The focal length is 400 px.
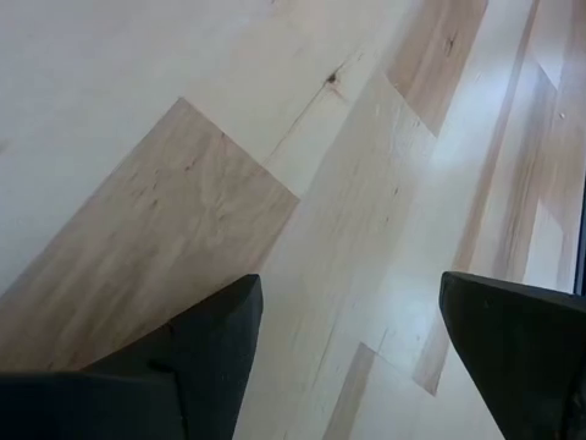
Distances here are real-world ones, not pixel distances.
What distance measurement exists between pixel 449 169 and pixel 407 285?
0.066m

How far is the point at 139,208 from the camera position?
10.0cm

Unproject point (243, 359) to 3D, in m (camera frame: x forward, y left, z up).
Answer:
(0.092, 0.011, -0.032)

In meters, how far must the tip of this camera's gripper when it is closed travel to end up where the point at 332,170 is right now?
0.051

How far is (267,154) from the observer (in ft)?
0.415

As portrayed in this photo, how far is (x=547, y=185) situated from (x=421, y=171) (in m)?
0.138

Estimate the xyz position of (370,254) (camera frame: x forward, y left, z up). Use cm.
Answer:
(14.6, -2.9, -1.3)

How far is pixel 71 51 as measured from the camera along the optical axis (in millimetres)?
97

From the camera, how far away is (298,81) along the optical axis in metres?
0.141

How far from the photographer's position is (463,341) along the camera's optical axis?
8.9 centimetres

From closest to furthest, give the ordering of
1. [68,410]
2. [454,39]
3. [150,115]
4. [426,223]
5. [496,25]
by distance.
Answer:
[68,410] → [150,115] → [426,223] → [454,39] → [496,25]

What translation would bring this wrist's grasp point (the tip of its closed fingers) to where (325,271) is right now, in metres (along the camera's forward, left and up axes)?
(0.023, 0.004, 0.002)

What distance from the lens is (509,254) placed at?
20.5 centimetres

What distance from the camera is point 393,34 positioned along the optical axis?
0.576 feet

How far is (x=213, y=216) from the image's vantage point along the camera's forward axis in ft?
0.365

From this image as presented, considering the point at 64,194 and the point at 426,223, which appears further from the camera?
the point at 426,223

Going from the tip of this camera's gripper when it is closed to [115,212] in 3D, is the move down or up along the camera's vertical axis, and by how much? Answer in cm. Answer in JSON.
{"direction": "up", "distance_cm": 2.2}

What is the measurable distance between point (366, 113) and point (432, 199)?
50mm

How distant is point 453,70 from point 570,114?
168mm

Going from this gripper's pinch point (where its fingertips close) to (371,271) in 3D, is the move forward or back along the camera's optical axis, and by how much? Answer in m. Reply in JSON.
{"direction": "forward", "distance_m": 0.036}

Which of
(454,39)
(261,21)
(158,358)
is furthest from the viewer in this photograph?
(454,39)

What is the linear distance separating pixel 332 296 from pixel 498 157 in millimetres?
147

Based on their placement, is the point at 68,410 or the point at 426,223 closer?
the point at 68,410

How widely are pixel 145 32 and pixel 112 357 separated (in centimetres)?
8.6

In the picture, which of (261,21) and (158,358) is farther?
(261,21)

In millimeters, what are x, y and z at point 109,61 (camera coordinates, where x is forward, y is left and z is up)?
(102, 46, 40)

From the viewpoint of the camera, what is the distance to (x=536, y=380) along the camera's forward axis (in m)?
0.063
